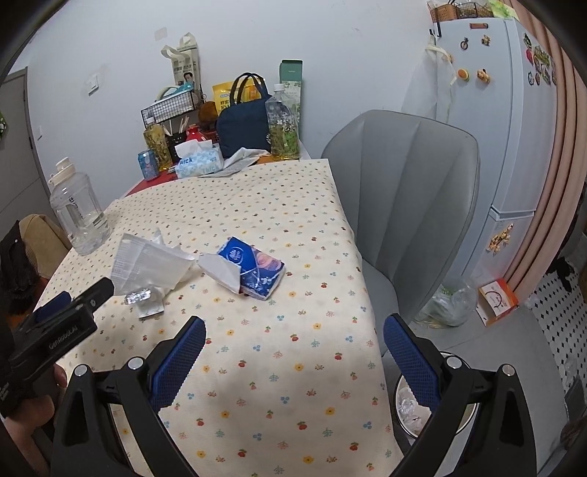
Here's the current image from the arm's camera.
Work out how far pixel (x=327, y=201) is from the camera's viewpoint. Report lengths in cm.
41.2 cm
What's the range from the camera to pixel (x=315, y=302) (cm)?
24.1 cm
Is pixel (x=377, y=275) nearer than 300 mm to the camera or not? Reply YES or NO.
NO
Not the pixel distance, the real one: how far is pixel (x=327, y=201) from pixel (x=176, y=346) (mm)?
376 mm
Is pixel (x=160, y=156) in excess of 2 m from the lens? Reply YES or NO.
NO
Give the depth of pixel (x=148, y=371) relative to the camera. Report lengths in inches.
2.4 in
